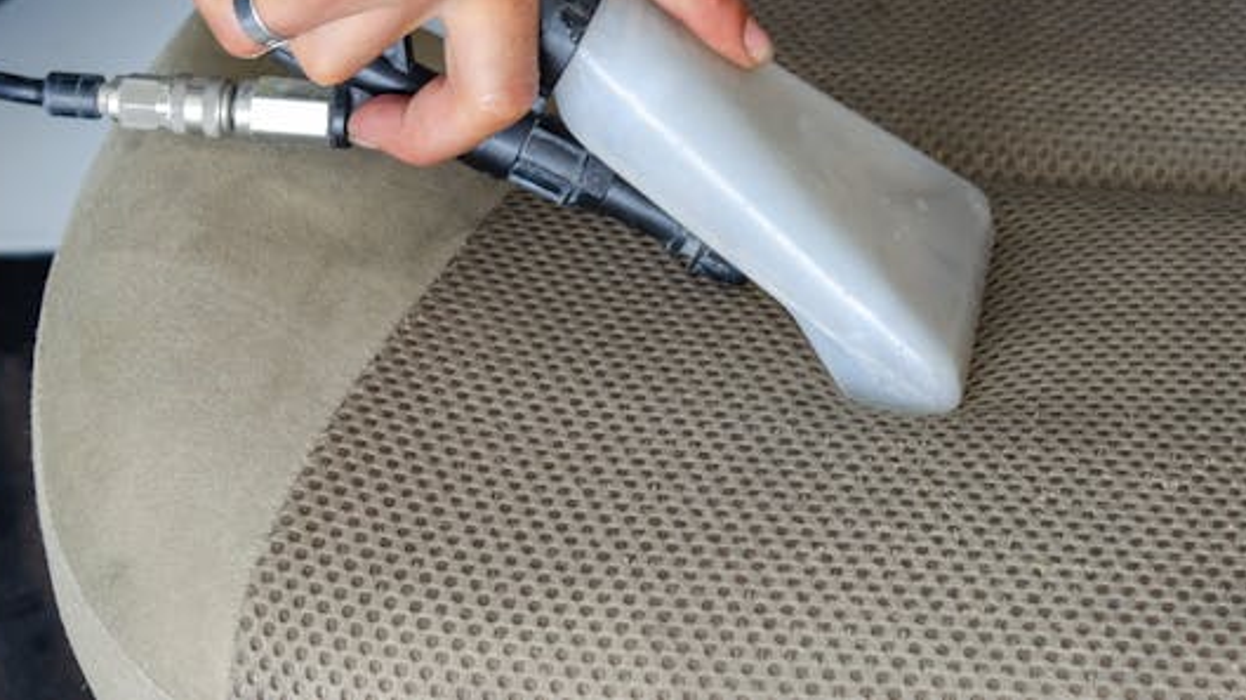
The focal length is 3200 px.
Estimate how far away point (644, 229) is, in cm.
92.6
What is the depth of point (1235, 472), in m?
0.862
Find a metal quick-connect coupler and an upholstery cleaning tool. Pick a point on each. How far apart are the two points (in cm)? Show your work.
Metal quick-connect coupler: pixel (229, 107), depth ≈ 93.3 cm
Upholstery cleaning tool: pixel (601, 74), depth ≈ 85.6 cm
Difference across the image ≈ 11.4 cm
Depth difference = 93.3 − 85.6 = 7.7 cm
Straight-line distance = √(difference across the image² + depth difference²) = √(11.4² + 7.7²) = 13.8 cm
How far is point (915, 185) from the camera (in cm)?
92.4
